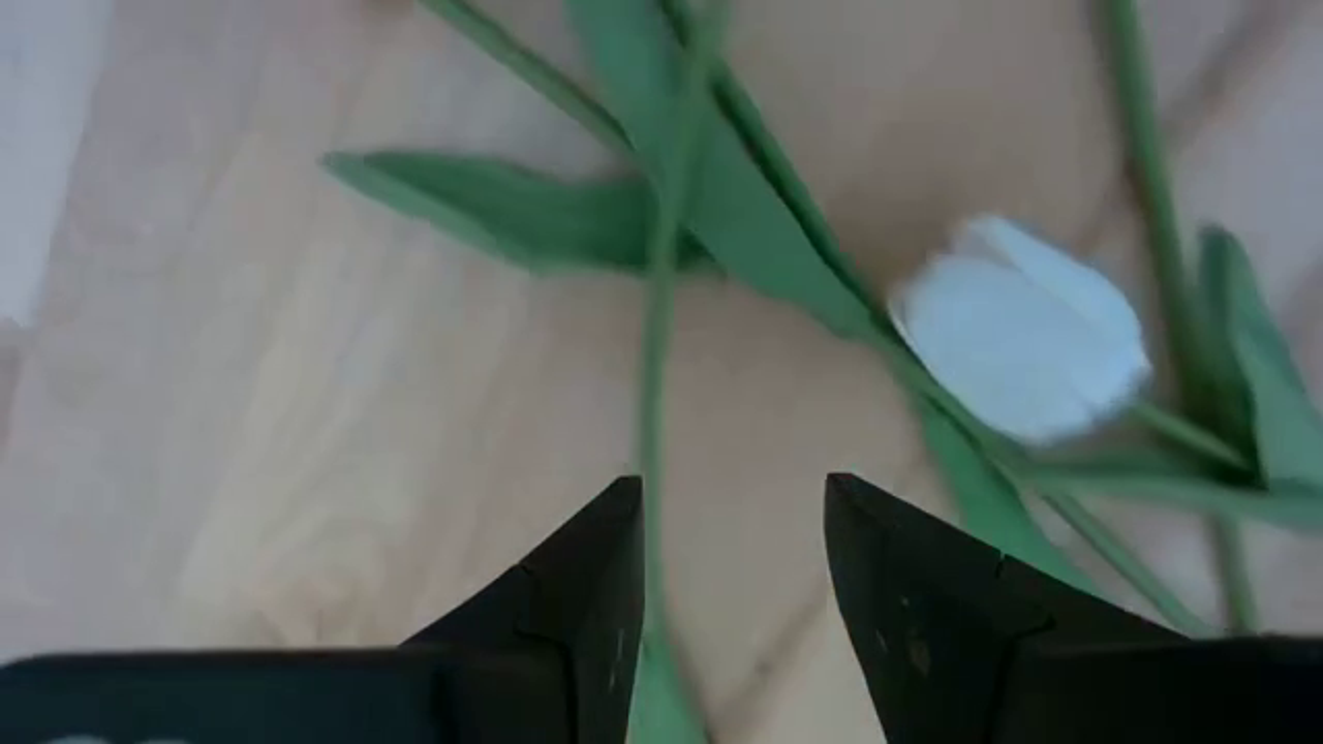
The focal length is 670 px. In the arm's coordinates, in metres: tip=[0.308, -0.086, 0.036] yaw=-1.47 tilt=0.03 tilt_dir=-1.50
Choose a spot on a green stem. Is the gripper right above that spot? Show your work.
Green stem: pixel (656, 393)
Spot straight below the gripper: (706, 398)
Gap right in the image ≈ -0.011 m
Gap up in the image ≈ 0.001 m
Image right, in the arm's axes = (cos(yaw), sin(yaw)) = (cos(-1.47), sin(-1.47)) = (0.101, -0.995)
Image up, in the arm's axes = (-sin(yaw), cos(yaw)) = (0.995, 0.101)
Move = gap right × image right + gap up × image up = -0.011 × (0.101, -0.995) + 0.001 × (0.995, 0.101) = (0.000, 0.011) m
Target = tip + move = (0.308, -0.086) + (0.000, 0.011) = (0.308, -0.075) m
Distance to move = √(0.000² + 0.011²) = 0.011 m
Lined up (within 0.02 m)? 0.011 < 0.02, so yes
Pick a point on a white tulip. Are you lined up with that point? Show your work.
White tulip: pixel (1024, 352)
Spot straight below the gripper: (706, 398)
Gap right in the image ≈ 0.054 m
Gap up in the image ≈ 0.019 m
Image right, in the arm's axes = (cos(yaw), sin(yaw)) = (cos(-1.47), sin(-1.47)) = (0.101, -0.995)
Image up, in the arm's axes = (-sin(yaw), cos(yaw)) = (0.995, 0.101)
Move = gap right × image right + gap up × image up = 0.054 × (0.101, -0.995) + 0.019 × (0.995, 0.101) = (0.024, -0.052) m
Target = tip + move = (0.308, -0.086) + (0.024, -0.052) = (0.332, -0.138) m
Distance to move = √(0.024² + (-0.052)²) = 0.057 m
Lined up (within 0.02 m)? 0.057 ≥ 0.02, so no
